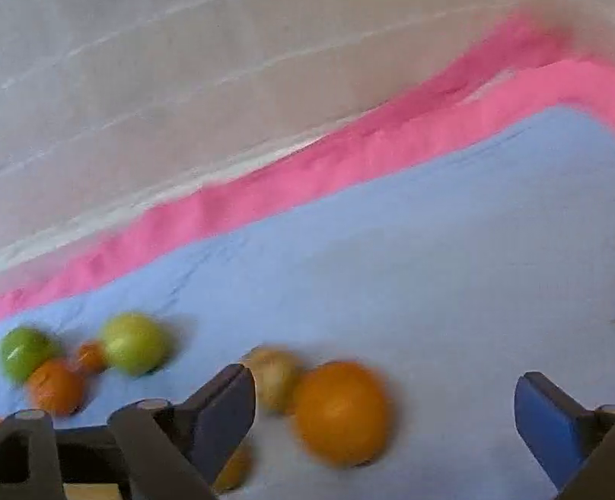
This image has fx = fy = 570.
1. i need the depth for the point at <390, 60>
roughly 49.7 cm
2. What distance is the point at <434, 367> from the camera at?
roughly 33.4 cm
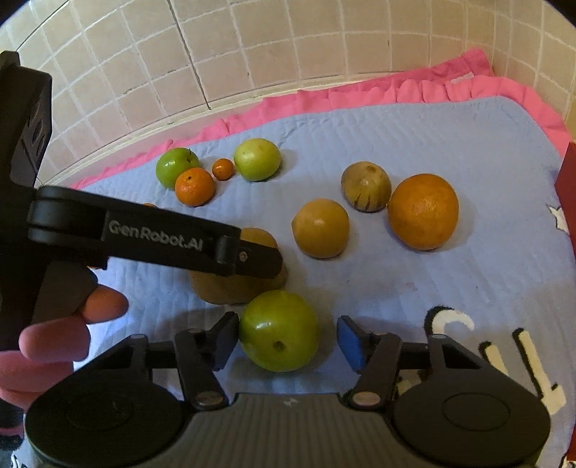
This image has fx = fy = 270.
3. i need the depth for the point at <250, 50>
roughly 30.9 cm
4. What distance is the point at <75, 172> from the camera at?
roughly 39.8 cm
